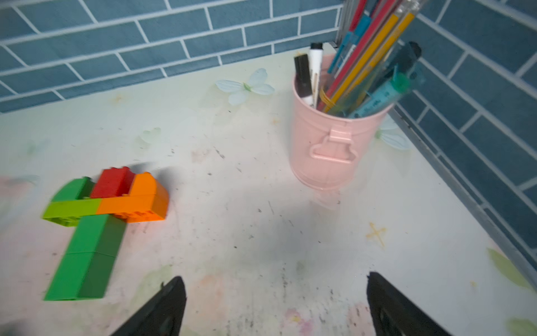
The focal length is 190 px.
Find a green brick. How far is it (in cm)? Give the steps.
Location: (98, 236)
Edge pixels: (95, 251), (98, 215)
Apparent span = √((98 - 95)² + (251 - 215)²) = 36 px
Physical span ≈ 3.9 cm
Distance from the camera = focal length · physical span / apparent span = 190 · 3.9 / 36 = 20.6 cm
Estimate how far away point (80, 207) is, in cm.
22.8
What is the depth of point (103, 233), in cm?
21.2
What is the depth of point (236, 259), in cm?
22.0
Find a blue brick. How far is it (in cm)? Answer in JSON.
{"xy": [86, 42], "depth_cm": 35.9}
